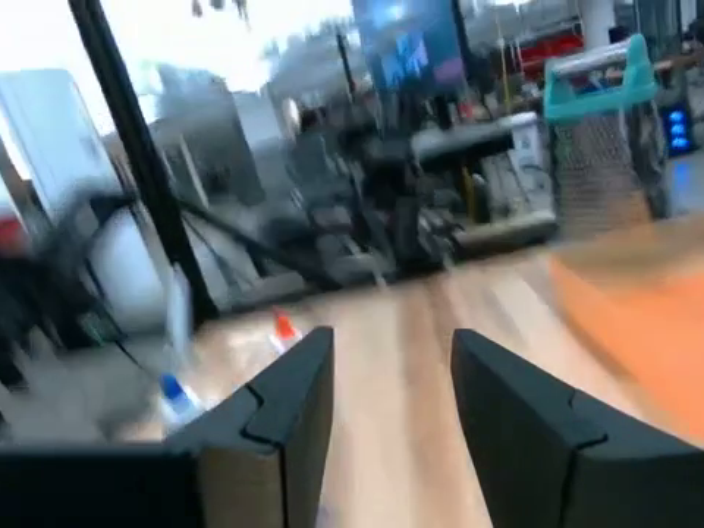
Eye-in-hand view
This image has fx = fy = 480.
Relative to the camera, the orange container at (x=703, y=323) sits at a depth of 17.1 inches.
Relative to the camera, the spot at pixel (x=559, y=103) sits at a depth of 23.8 inches.
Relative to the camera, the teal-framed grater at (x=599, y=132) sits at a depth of 22.5 inches.
